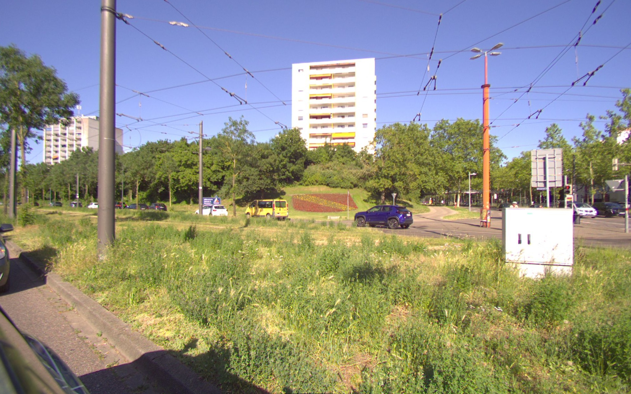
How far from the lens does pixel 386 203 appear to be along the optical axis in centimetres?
4951

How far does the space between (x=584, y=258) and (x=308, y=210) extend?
3756 cm

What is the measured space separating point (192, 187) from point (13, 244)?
1811 inches

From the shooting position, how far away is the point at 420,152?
237ft

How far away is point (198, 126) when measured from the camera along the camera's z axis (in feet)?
93.7

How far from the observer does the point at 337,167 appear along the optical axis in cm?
5681

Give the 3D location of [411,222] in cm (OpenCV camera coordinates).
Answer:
(630, 163, 2048)

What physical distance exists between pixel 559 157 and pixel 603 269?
27.0 m

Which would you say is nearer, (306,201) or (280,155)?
(306,201)

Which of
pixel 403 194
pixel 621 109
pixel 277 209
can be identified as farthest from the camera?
pixel 403 194

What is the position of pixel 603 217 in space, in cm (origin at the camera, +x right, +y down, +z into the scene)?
(3110, 227, 3482)

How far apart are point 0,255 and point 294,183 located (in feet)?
160

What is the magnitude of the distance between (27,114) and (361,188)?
4377 centimetres

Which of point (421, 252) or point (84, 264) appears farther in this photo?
point (421, 252)

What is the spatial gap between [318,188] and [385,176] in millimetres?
12039

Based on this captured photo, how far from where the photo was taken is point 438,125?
2908 inches

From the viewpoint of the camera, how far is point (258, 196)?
5203 centimetres

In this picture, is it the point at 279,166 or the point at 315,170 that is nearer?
the point at 279,166

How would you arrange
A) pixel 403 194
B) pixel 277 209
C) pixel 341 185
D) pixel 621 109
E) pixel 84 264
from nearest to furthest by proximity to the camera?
1. pixel 84 264
2. pixel 277 209
3. pixel 621 109
4. pixel 403 194
5. pixel 341 185

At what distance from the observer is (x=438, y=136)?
249 feet

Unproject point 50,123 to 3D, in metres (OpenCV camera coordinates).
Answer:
(-11.95, -3.21, 15.04)

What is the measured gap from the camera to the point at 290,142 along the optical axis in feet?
173

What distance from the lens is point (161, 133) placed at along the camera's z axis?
26.2 m
